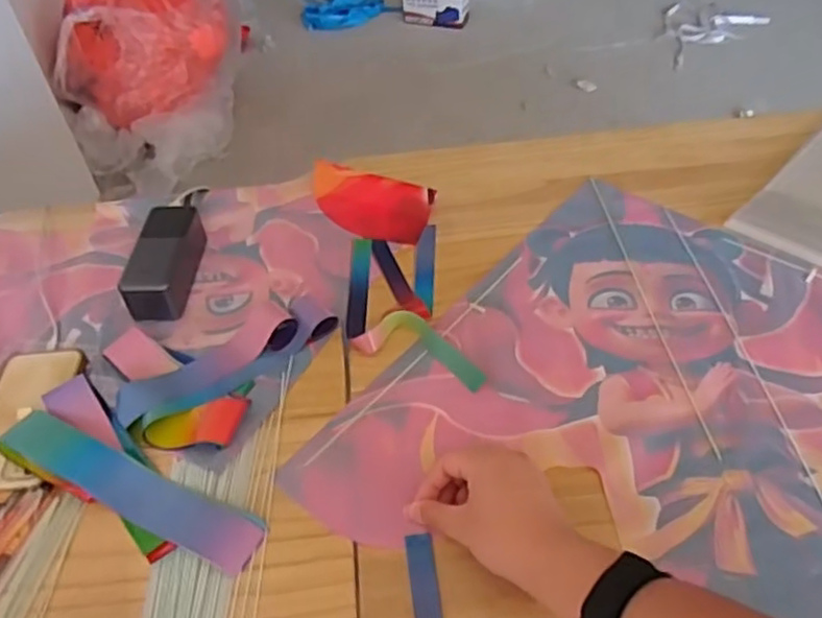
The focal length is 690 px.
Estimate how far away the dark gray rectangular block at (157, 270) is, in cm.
75.2
